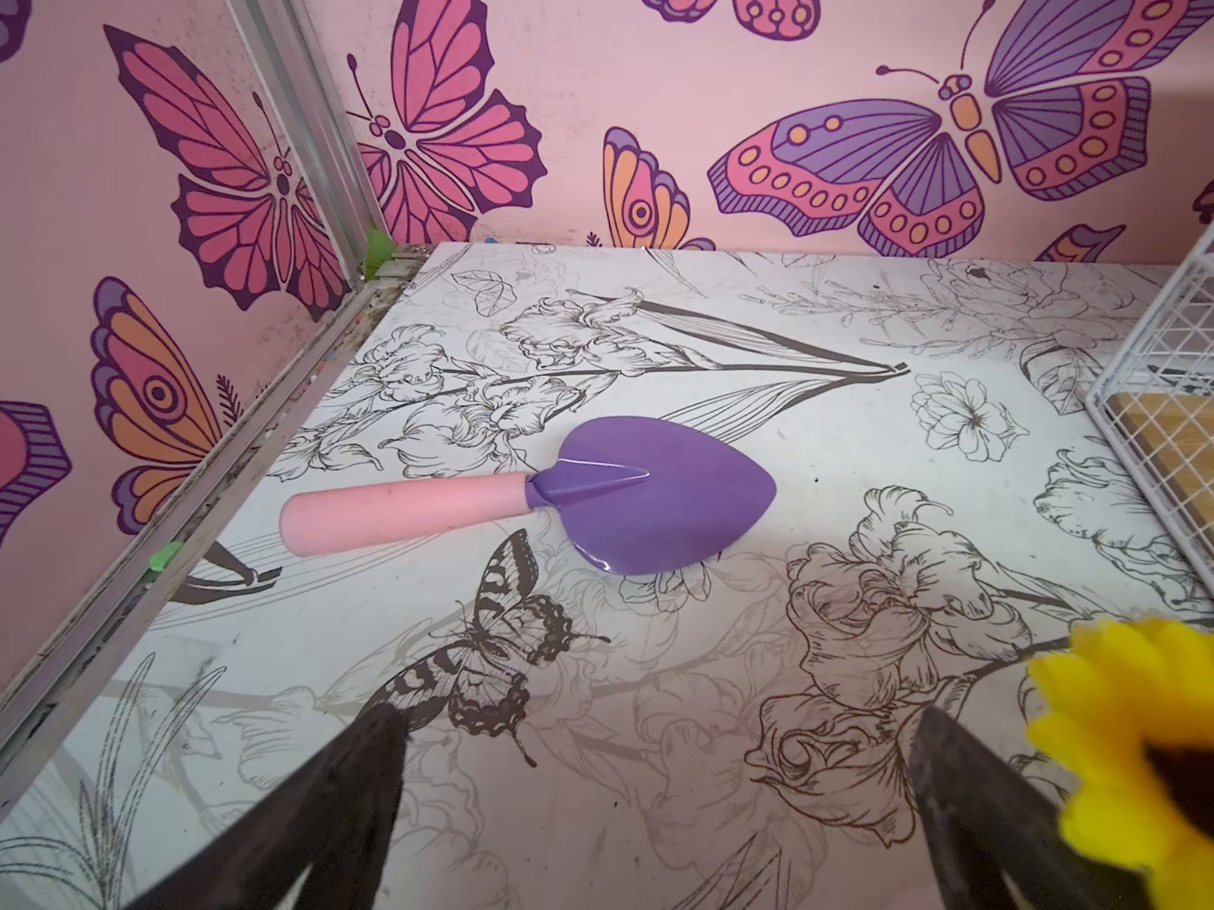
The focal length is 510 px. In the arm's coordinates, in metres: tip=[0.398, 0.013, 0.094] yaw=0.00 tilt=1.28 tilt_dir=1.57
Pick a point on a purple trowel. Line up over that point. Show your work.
Purple trowel: pixel (655, 494)
Going straight down, the gripper lands at: (662, 840)
Error right in the picture ≈ -0.002 m
Error up in the picture ≈ 0.109 m
Picture right, in the arm's axes = (cos(yaw), sin(yaw)) = (cos(0.00), sin(0.00)) = (1.000, 0.000)
Picture up, in the arm's axes = (-sin(yaw), cos(yaw)) = (0.000, 1.000)
Move = error right × picture right + error up × picture up = -0.002 × (1.000, 0.000) + 0.109 × (0.000, 1.000) = (-0.002, 0.109) m
Target = tip + move = (0.398, 0.013) + (-0.002, 0.109) = (0.396, 0.122) m
Length of the move = √((-0.002)² + 0.109²) = 0.109 m
Lined up already (within 0.02 m)? 0.109 ≥ 0.02, so no
